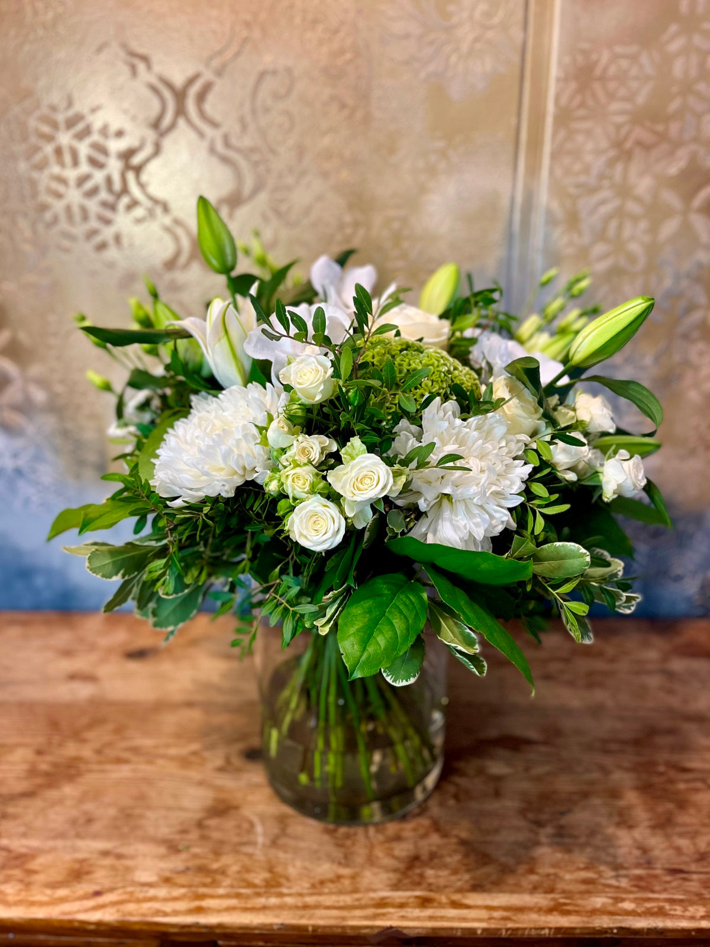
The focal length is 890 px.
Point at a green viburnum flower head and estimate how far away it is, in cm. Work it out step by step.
Pixel: (420, 360)
Endpoints: (365, 348), (480, 389)
Size in pixels = √((480 - 365)² + (389 - 348)²) = 122 px
Actual size ≈ 9.1 cm
Distance from the camera = focal length × actual size / size in pixels = 890 × 9.1 / 122 = 66.4 cm
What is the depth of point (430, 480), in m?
0.634
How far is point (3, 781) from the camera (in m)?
0.907
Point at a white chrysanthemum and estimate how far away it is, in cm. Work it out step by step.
Pixel: (468, 488)
Endpoints: (454, 401), (474, 549)
Size in pixels = √((474 - 454)² + (549 - 401)²) = 149 px
Actual size ≈ 10.6 cm
Distance from the camera = focal length × actual size / size in pixels = 890 × 10.6 / 149 = 63.3 cm
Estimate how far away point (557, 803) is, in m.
0.874
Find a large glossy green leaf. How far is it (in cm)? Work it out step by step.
Pixel: (463, 561)
Endpoints: (387, 543), (529, 576)
Size in pixels = √((529 - 387)² + (576 - 543)²) = 146 px
Actual size ≈ 9.8 cm
Distance from the camera = focal length × actual size / size in pixels = 890 × 9.8 / 146 = 59.7 cm
